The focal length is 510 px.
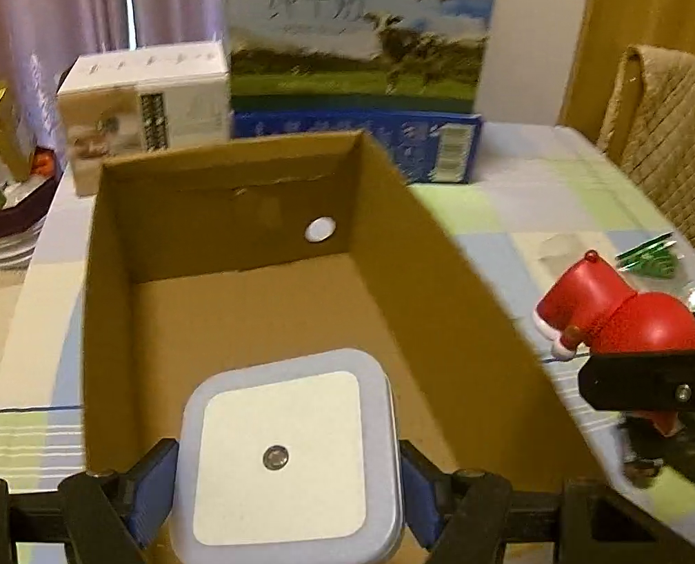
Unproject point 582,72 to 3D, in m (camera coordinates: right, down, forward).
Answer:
(0.396, -0.352, 0.743)

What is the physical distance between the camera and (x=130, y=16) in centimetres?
119.8

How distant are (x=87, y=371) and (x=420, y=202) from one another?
22.4cm

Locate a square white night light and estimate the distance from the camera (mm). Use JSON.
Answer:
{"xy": [285, 464], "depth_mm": 124}

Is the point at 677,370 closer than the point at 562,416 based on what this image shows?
Yes

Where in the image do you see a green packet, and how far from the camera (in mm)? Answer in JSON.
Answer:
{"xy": [650, 257], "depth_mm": 494}

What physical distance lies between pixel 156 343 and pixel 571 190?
1.802 feet

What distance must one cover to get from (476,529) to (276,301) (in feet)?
1.183

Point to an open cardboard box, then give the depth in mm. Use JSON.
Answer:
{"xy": [454, 275], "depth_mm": 304}

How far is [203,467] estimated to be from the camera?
0.127m

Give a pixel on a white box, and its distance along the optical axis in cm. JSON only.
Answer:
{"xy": [143, 102], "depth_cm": 46.2}

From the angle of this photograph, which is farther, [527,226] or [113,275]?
[527,226]

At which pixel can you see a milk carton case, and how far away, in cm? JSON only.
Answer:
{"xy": [357, 20], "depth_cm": 45.4}

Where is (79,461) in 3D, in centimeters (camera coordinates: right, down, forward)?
(-17.7, 11.8, 29.4)

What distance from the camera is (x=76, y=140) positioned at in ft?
1.509

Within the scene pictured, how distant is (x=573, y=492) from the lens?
86 mm

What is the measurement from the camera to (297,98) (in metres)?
0.498

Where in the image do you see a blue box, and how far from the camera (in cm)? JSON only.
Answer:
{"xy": [433, 144], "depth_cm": 56.3}

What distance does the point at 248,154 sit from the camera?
0.375 m

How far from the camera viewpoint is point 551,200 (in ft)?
2.007

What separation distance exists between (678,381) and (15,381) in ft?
1.345

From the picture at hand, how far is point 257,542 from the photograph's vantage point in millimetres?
111

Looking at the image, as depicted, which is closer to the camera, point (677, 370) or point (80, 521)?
point (80, 521)
